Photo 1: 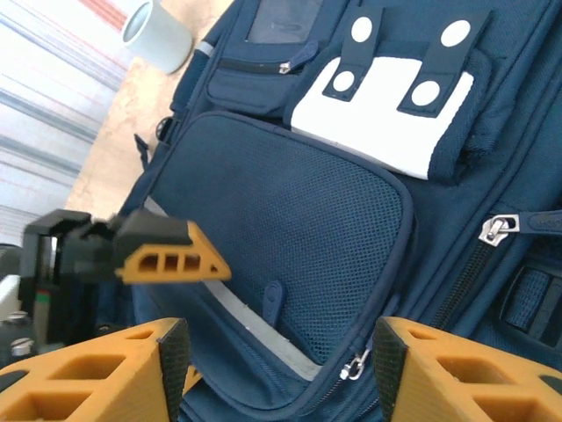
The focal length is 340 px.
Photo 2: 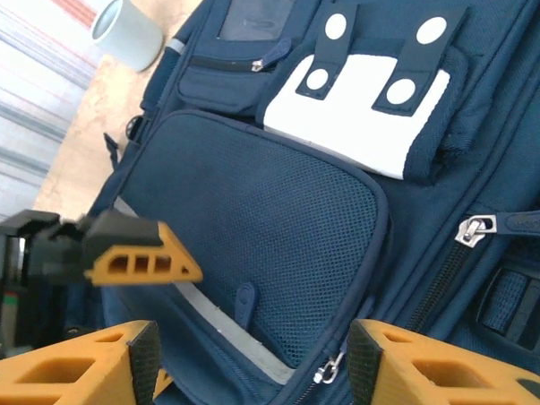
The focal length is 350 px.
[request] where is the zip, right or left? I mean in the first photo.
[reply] right
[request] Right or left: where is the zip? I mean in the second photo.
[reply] right
